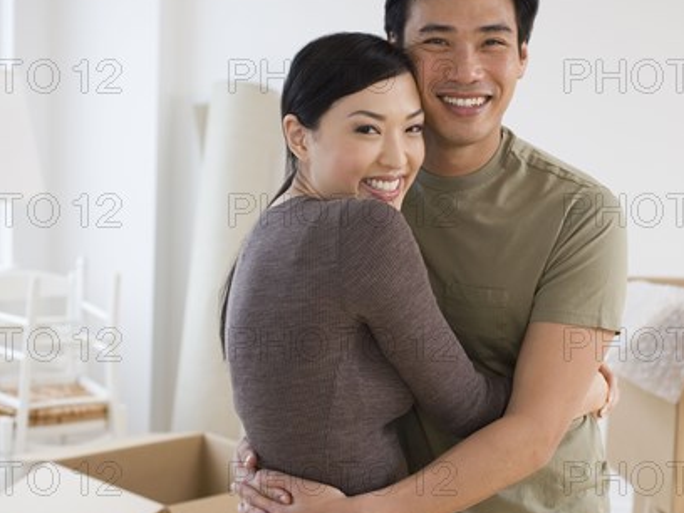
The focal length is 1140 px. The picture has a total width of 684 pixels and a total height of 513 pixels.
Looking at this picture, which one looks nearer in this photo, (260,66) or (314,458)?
(314,458)

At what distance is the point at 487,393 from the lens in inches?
57.2

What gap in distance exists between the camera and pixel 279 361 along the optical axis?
1.33m

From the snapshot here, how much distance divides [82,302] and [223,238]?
0.52 m

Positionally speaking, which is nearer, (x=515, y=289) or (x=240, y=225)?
(x=515, y=289)

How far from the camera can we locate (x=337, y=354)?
1.32m

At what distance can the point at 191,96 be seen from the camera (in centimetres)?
428

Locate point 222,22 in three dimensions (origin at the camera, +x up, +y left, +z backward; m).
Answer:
(0.86, 0.44, -4.22)

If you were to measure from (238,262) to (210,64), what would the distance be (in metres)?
2.95

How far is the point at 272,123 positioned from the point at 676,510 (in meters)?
1.98

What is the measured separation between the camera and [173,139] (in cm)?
430

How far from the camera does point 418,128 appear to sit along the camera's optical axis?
1.49m

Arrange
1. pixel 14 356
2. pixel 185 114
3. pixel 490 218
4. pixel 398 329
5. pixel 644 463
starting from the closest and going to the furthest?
pixel 398 329
pixel 490 218
pixel 644 463
pixel 14 356
pixel 185 114

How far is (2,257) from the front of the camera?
4.30 metres

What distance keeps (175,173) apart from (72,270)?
551 mm

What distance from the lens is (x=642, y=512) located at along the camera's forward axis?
2778 millimetres

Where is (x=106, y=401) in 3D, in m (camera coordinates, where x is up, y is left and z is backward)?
(-0.46, 0.75, -3.65)

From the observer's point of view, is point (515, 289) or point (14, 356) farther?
point (14, 356)

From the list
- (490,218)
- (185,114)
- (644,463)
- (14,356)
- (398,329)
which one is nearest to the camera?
(398,329)

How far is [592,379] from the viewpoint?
1514mm

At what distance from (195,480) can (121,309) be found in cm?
154

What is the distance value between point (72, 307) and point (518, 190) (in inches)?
103

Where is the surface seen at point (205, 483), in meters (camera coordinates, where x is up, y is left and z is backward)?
(-0.57, 0.34, -2.88)
